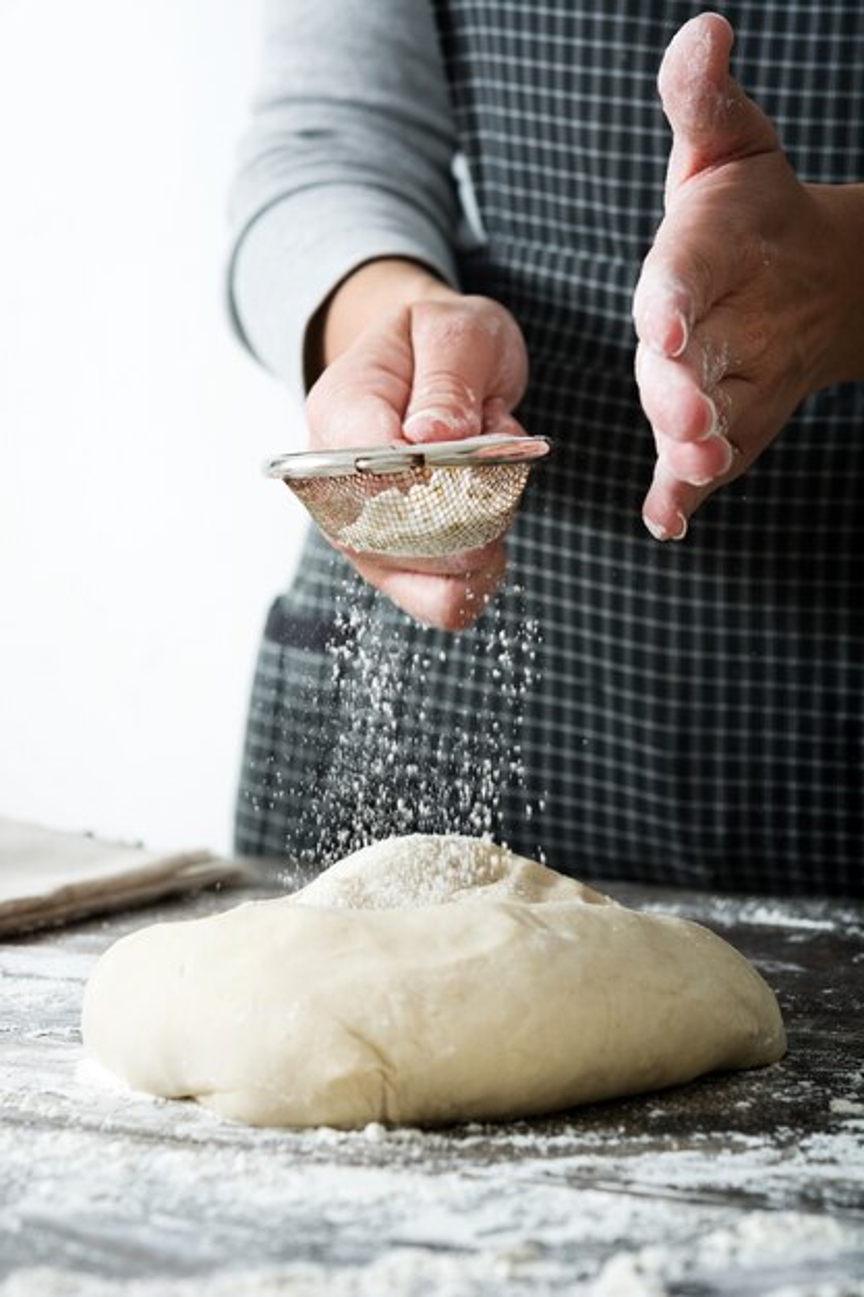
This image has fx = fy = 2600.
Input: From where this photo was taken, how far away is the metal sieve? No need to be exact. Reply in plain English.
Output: Around 0.85 meters.
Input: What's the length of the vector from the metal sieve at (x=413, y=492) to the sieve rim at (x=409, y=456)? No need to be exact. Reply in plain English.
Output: Around 0.04 meters.
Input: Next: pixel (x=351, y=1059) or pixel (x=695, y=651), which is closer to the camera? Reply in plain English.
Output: Pixel (x=351, y=1059) is nearer.
